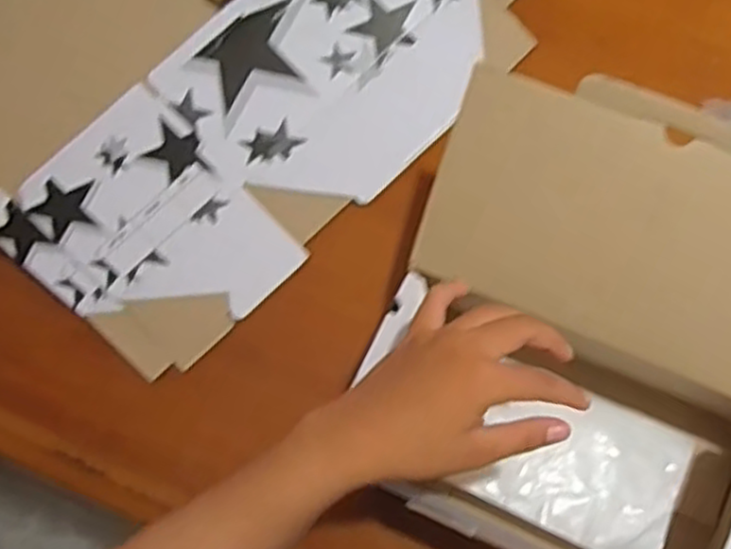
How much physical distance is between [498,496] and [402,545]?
0.091 meters

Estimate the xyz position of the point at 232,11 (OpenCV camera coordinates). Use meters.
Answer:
(-0.109, -0.223, 0.653)

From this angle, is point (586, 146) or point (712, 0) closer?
point (586, 146)

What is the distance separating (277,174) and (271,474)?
1.100 feet

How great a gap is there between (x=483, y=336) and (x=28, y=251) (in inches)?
17.16

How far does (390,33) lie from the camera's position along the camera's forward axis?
65.4cm

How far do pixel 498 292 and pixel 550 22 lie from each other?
0.309 metres

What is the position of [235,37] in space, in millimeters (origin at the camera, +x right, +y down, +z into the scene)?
(-107, -202, 654)

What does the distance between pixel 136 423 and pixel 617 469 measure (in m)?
0.392

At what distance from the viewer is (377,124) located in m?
0.651

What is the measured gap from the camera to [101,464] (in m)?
0.628

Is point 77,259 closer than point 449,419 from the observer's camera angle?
No

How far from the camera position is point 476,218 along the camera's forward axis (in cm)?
47.0

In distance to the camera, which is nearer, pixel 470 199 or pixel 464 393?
pixel 464 393

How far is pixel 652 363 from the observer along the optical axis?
1.498 ft

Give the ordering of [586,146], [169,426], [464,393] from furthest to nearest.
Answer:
[169,426] > [586,146] > [464,393]

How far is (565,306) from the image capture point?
46.7cm

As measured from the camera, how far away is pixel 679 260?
44.5 cm

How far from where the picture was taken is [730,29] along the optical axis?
24.71 inches

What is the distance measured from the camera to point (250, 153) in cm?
65.1

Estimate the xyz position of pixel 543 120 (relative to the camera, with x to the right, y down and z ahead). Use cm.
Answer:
(11.3, -9.8, 44.8)

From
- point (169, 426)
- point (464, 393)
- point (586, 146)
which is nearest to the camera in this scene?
point (464, 393)

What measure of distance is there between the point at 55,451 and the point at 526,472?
1.283ft
